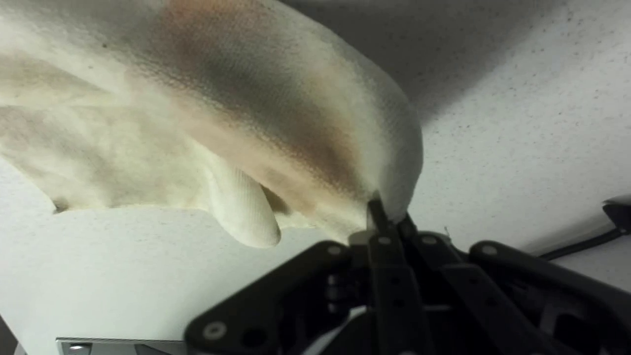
From the lens, pixel (384, 185) is about sixteen centimetres away.
Taking depth into account, pixel (30, 163) and pixel (292, 275) are twenty-one centimetres apart.
The camera is separated from pixel (557, 25) by nineteen centimetres.
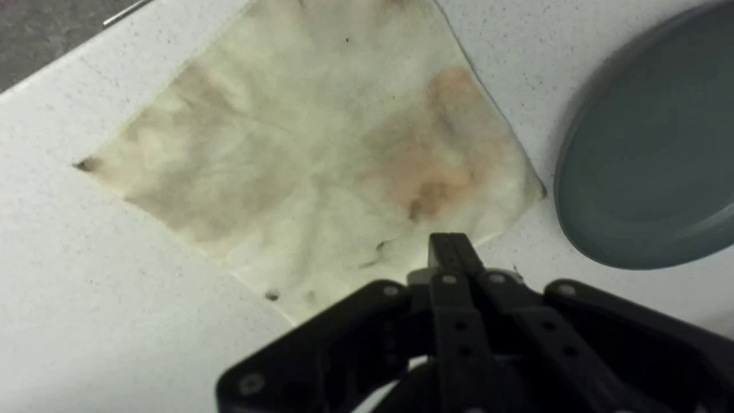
From the lens, pixel (381, 119) is about thirty-four centimetres away.
Taking depth into account, pixel (381, 119) and pixel (219, 82) are twelve centimetres apart.
The camera is separated from pixel (537, 187) by thirty-nine centimetres.
